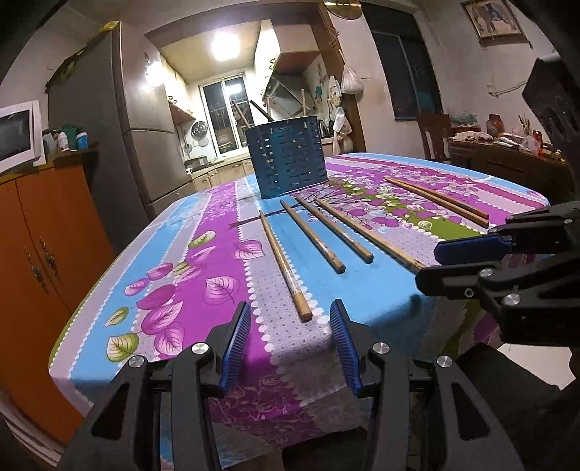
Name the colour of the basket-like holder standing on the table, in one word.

Blue

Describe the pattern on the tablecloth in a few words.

Coloured stripes with leaves and flowers

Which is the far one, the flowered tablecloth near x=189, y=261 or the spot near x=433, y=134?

the spot near x=433, y=134

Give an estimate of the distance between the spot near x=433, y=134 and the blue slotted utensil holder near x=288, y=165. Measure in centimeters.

198.6 centimetres

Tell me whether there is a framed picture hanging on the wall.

Yes, a framed picture hangs high on the wall at the right.

